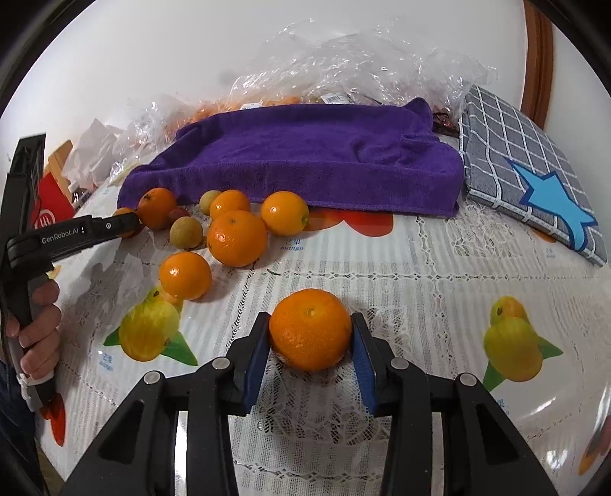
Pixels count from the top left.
So how far away from us is the purple towel seen at (401,155) in this picture?
22.1 centimetres
How far does the mandarin seen at (310,324) sit from the purple towel seen at (401,155)?
20.9 centimetres
How wide must the gripper open to fit around the mandarin seen at (310,324)?
3.8 centimetres
Say the depth of the mandarin seen at (310,324).
9.9 centimetres
